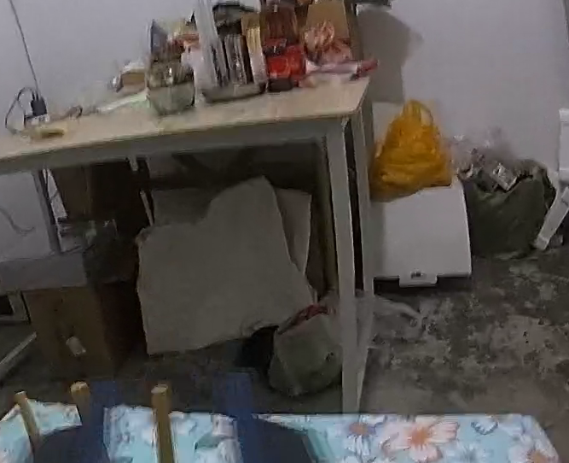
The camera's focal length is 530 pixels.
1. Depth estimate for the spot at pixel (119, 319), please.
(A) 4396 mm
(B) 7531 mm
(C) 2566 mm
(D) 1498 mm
D
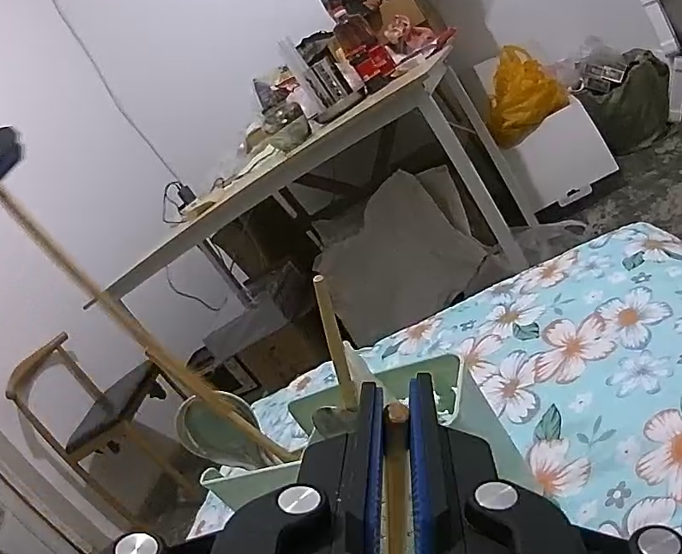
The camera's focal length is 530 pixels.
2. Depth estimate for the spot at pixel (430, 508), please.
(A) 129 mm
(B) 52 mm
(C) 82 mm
C
